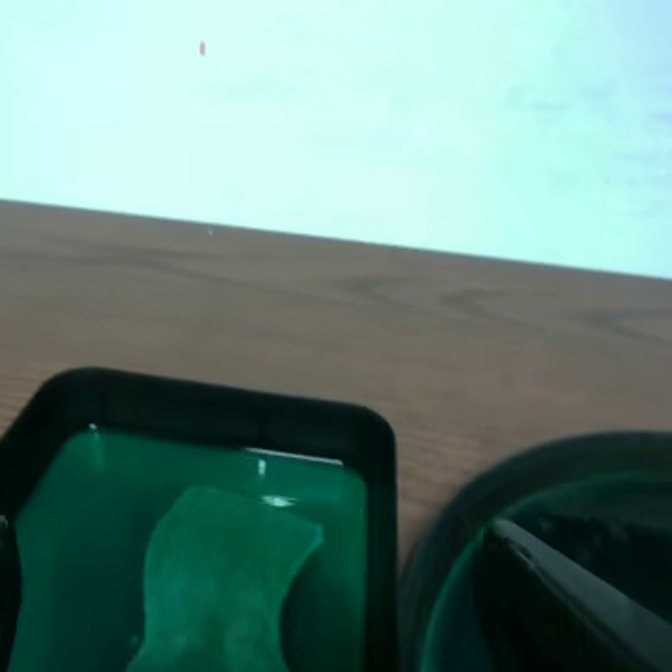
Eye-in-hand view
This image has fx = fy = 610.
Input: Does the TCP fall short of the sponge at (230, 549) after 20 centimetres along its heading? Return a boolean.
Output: false
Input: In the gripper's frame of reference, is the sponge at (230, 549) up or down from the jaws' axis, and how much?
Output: 12.1 centimetres down
